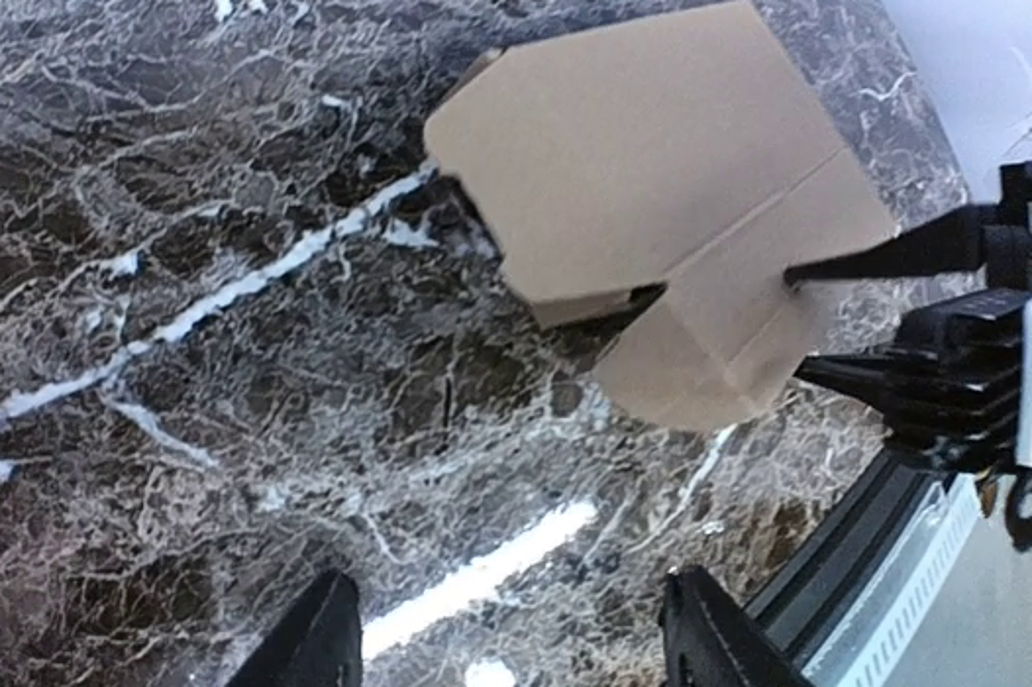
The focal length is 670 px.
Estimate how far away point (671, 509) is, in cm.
25.7
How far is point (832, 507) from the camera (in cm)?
31.4
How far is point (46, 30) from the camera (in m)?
0.18
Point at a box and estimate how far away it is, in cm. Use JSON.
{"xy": [632, 156], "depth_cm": 22.2}
